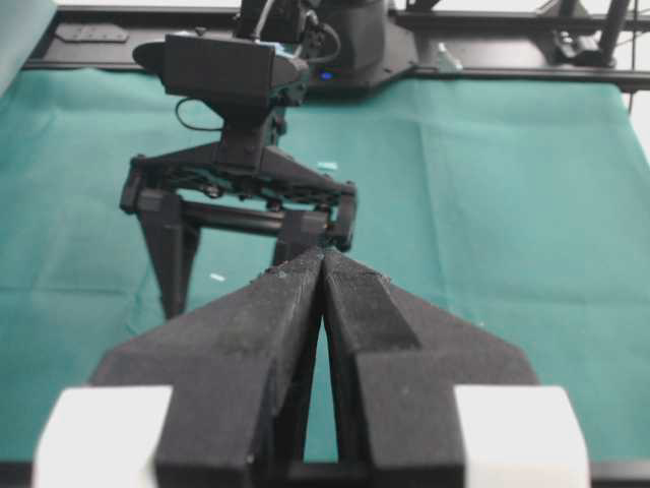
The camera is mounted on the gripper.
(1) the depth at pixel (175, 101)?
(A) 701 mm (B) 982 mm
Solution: A
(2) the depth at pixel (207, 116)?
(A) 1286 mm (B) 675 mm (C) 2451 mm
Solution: B
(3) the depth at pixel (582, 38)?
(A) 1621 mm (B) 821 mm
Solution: B
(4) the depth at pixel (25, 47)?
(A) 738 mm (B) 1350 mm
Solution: A
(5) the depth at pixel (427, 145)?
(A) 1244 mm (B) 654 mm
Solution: B
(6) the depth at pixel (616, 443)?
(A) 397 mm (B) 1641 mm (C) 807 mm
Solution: A
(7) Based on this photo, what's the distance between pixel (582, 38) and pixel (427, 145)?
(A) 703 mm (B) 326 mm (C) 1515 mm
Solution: B
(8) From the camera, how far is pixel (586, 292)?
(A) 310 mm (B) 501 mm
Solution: B
